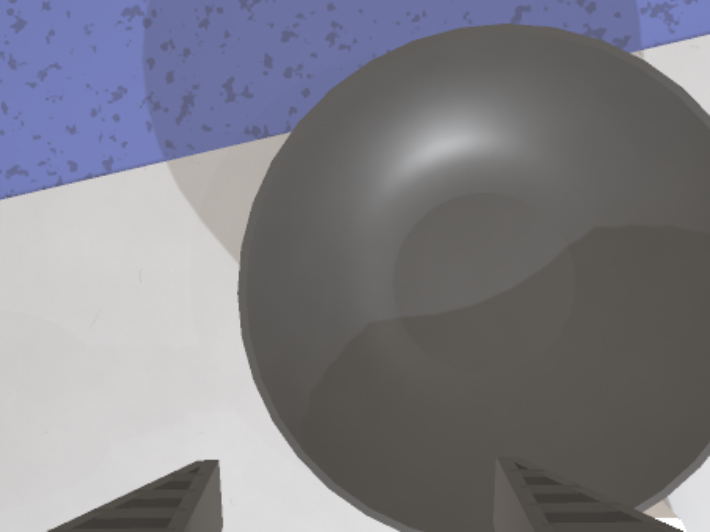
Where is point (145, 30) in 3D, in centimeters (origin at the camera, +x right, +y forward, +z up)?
(-8.9, 30.8, 10.0)

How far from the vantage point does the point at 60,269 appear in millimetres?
315

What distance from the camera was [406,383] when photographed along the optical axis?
30.1cm

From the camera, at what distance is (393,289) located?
30.3cm

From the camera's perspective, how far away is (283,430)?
0.257m

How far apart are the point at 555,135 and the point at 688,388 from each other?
4.32 inches

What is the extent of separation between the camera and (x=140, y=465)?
1.044 ft

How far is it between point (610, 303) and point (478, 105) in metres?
0.099

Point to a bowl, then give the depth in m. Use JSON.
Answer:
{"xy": [503, 278], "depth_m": 0.300}

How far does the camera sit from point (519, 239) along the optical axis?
0.979 feet

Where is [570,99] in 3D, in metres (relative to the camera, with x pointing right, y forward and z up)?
(0.082, 0.270, 0.063)

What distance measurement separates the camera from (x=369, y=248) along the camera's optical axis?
30.0cm

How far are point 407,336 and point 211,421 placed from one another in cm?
9.5

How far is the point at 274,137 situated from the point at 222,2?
0.199ft

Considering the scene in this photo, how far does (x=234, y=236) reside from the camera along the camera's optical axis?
0.310m
